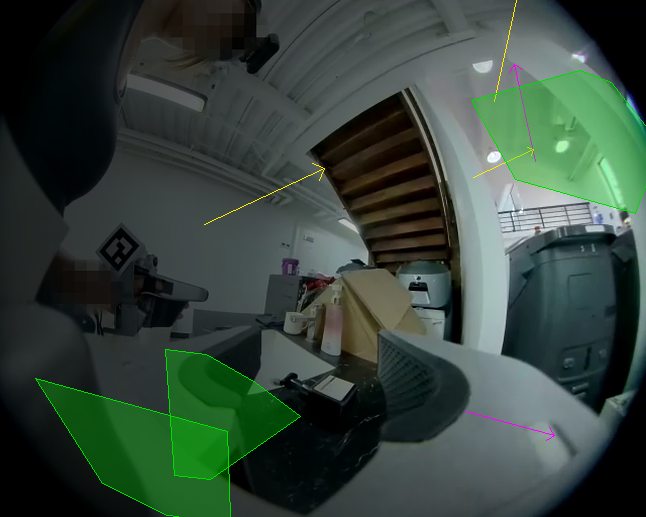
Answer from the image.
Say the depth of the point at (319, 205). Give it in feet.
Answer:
approx. 9.2 feet
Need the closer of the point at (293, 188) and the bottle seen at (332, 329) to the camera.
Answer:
the bottle seen at (332, 329)
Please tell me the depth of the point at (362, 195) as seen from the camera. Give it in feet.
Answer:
approx. 6.6 feet
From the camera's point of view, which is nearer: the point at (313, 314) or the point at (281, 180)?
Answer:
the point at (313, 314)
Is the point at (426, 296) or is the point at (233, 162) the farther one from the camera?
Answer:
the point at (233, 162)
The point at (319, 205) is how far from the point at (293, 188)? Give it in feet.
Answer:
approx. 2.1 feet
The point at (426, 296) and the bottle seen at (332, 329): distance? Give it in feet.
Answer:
approx. 3.4 feet
